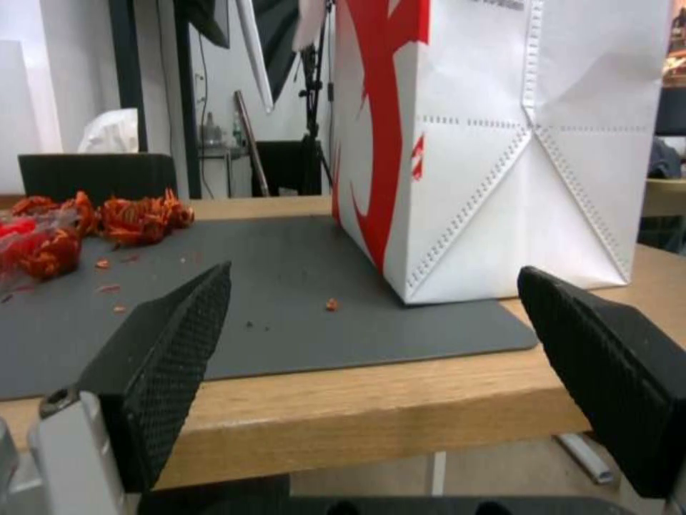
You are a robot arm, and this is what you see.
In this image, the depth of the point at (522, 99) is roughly 23.0 centimeters.
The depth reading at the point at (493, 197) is 24.0 centimeters.
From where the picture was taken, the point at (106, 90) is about 85.8 centimeters away.
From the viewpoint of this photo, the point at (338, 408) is 15.4 centimeters away.
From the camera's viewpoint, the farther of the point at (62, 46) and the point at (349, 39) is the point at (62, 46).
